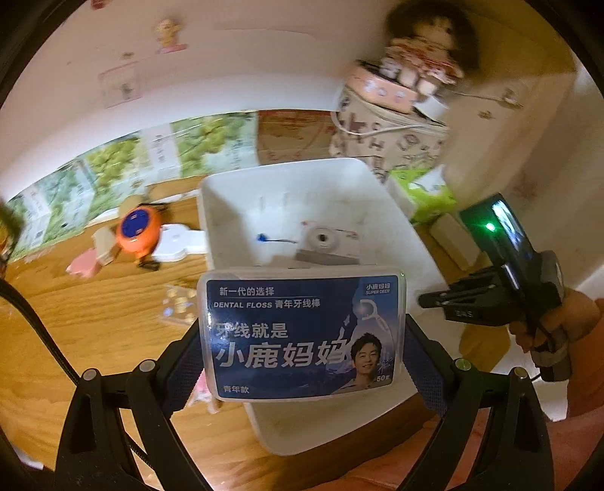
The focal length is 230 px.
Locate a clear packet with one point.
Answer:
(177,306)

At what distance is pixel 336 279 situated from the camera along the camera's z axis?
0.293ft

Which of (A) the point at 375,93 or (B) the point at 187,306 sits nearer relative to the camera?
(B) the point at 187,306

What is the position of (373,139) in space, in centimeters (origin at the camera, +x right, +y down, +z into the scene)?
(11.6, -18.6, 33.5)

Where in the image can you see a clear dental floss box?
[302,332]

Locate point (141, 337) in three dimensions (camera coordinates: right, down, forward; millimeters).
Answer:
(-207, 109, 232)

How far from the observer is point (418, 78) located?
273mm

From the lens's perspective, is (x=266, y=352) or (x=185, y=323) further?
(x=185, y=323)

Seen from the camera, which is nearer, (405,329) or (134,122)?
(405,329)

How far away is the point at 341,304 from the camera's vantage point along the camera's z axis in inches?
3.49

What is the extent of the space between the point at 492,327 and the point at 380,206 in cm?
31.6

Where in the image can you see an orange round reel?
(138,230)

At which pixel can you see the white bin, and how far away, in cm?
(234, 188), 30.4 cm

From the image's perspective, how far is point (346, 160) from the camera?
33.5cm

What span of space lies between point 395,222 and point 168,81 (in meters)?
0.417

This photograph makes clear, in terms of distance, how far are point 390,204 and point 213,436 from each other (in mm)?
372

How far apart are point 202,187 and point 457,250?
429mm

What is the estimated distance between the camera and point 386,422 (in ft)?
0.715

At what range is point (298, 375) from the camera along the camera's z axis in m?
0.084

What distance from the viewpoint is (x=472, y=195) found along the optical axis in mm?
354

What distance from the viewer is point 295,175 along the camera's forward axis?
32.5 centimetres
